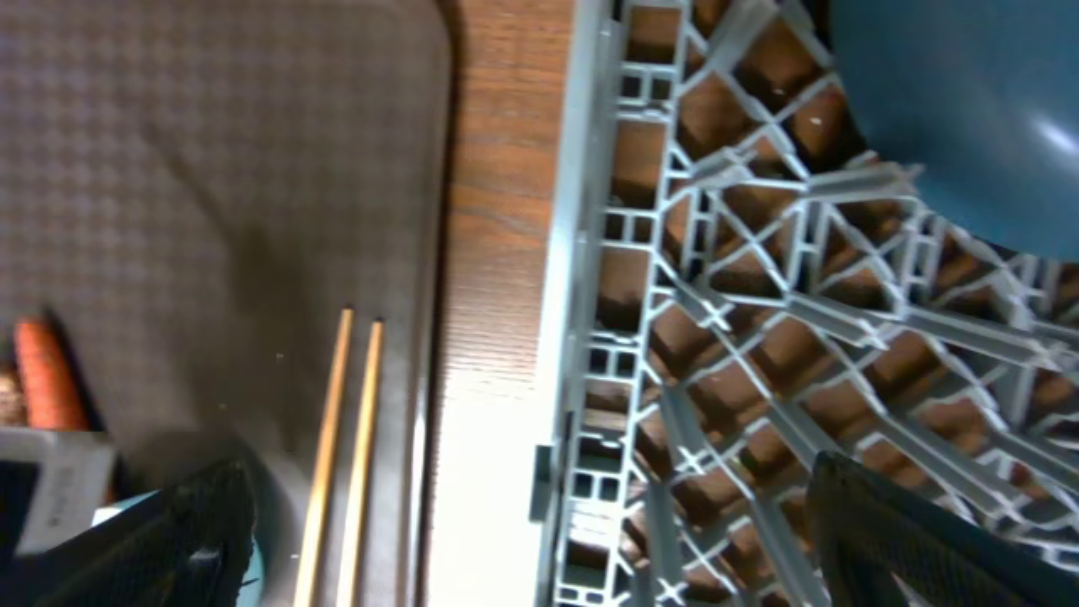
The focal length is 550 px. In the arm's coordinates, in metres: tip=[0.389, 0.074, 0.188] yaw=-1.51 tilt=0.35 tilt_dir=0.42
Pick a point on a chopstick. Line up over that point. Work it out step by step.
Chopstick: pixel (368, 398)
Spot straight below the gripper: (577, 353)
Gap right in the picture: about -0.121 m
Gap up in the picture: about -0.043 m
Picture right, in the arm's axes = (cos(yaw), sin(yaw)) = (cos(-1.51), sin(-1.51)) = (0.061, -0.998)
Picture up, in the arm's axes = (-sin(yaw), cos(yaw)) = (0.998, 0.061)
Move = gap right * picture right + gap up * picture up = -0.121 * (0.061, -0.998) + (-0.043) * (0.998, 0.061) = (-0.050, 0.118) m
Goal = tip + move = (0.389, 0.074) + (-0.050, 0.118) = (0.339, 0.192) m
Length of the move = sqrt((-0.050)^2 + 0.118^2) = 0.128 m
Lined up before moving (within 0.02 m)? 0.128 >= 0.02, so no
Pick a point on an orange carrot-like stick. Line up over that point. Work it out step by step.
Orange carrot-like stick: pixel (54, 407)
Spot straight below the gripper: (577, 353)
Gap right in the picture: about -0.309 m
Gap up in the picture: about -0.051 m
Picture right, in the arm's axes = (cos(yaw), sin(yaw)) = (cos(-1.51), sin(-1.51)) = (0.061, -0.998)
Picture up, in the arm's axes = (-sin(yaw), cos(yaw)) = (0.998, 0.061)
Move = gap right * picture right + gap up * picture up = -0.309 * (0.061, -0.998) + (-0.051) * (0.998, 0.061) = (-0.070, 0.305) m
Goal = tip + move = (0.389, 0.074) + (-0.070, 0.305) = (0.319, 0.379) m
Length of the move = sqrt((-0.070)^2 + 0.305^2) = 0.313 m
Lined up before moving (within 0.02 m)? 0.313 >= 0.02, so no
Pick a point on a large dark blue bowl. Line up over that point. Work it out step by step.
Large dark blue bowl: pixel (956, 66)
Spot straight below the gripper: (577, 353)
Gap right in the picture: about 0.119 m
Gap up in the picture: about 0.100 m
Picture right, in the arm's axes = (cos(yaw), sin(yaw)) = (cos(-1.51), sin(-1.51)) = (0.061, -0.998)
Picture up, in the arm's axes = (-sin(yaw), cos(yaw)) = (0.998, 0.061)
Move = gap right * picture right + gap up * picture up = 0.119 * (0.061, -0.998) + 0.100 * (0.998, 0.061) = (0.107, -0.113) m
Goal = tip + move = (0.389, 0.074) + (0.107, -0.113) = (0.496, -0.039) m
Length of the move = sqrt(0.107^2 + (-0.113)^2) = 0.156 m
Lined up before moving (within 0.02 m)? 0.156 >= 0.02, so no
